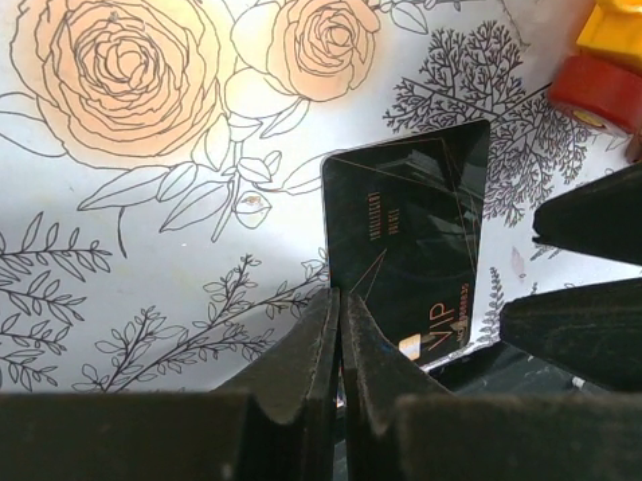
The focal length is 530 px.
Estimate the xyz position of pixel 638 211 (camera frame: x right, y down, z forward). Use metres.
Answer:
(0.078, -0.007, 0.125)

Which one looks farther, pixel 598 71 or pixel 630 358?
pixel 598 71

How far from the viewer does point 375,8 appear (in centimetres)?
11.9

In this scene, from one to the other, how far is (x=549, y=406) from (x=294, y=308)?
0.381 ft

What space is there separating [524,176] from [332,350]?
100mm

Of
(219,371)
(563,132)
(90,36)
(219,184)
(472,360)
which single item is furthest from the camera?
(472,360)

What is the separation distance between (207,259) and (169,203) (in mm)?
18

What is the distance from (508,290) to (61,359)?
145 mm

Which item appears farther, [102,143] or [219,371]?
[219,371]

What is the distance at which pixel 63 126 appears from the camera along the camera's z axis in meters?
0.101

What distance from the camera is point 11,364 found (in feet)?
0.384

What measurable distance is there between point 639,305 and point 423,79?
0.240ft

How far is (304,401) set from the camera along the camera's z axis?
7.5 cm

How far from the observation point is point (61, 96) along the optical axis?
0.324 feet

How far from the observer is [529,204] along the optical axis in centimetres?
17.4

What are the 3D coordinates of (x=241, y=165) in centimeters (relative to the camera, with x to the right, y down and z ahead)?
(-1.8, -1.7, 12.1)

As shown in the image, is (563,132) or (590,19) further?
(563,132)

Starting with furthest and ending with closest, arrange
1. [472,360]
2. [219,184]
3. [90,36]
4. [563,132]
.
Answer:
[472,360] > [563,132] > [219,184] > [90,36]

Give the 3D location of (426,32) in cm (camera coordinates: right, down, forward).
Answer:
(2.6, -5.1, 12.7)

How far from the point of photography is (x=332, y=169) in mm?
133

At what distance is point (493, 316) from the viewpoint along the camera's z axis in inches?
7.56

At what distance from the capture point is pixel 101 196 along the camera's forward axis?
11.0 centimetres

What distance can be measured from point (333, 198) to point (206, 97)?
0.138ft
